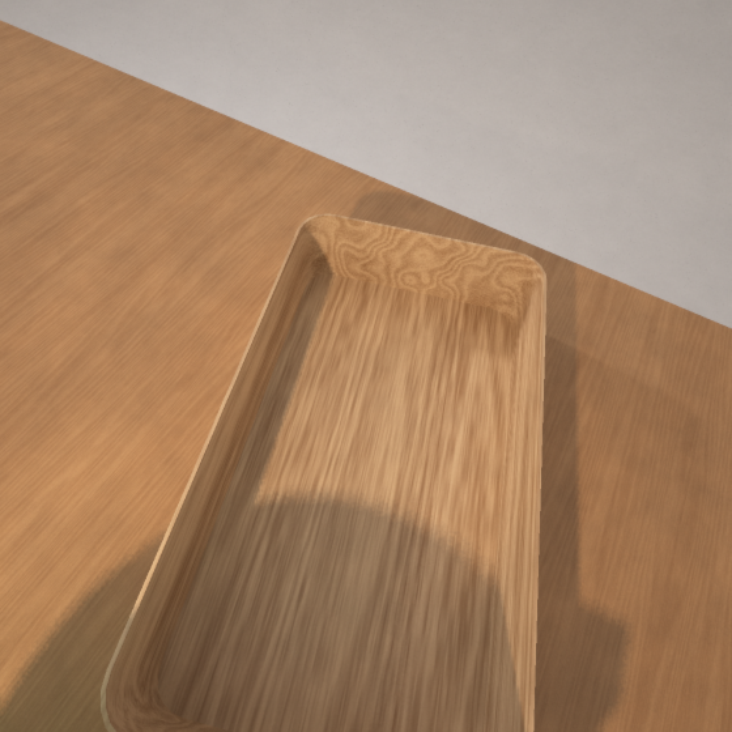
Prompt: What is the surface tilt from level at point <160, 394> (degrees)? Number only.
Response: 0

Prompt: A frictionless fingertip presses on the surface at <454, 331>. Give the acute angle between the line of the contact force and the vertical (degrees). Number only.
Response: 0

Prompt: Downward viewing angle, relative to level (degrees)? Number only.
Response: 60

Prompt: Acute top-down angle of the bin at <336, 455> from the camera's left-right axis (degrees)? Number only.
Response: 77

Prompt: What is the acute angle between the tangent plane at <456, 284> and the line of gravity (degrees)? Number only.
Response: 0

